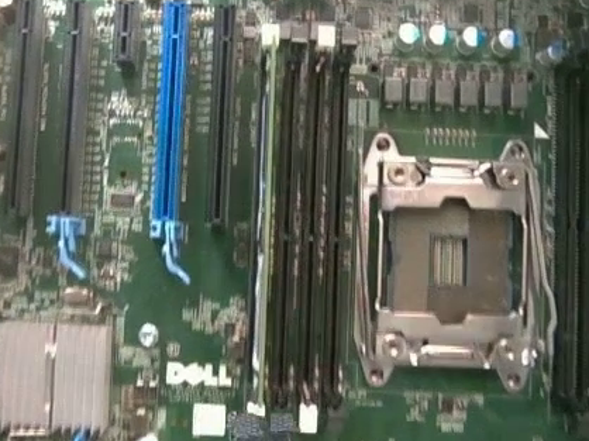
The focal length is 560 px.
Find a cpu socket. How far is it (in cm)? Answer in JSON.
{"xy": [451, 259], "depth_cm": 22.7}
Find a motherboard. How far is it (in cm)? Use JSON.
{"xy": [316, 172], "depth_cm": 22.8}
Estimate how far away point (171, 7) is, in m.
0.227
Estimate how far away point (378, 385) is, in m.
0.225
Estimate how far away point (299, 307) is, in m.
0.224
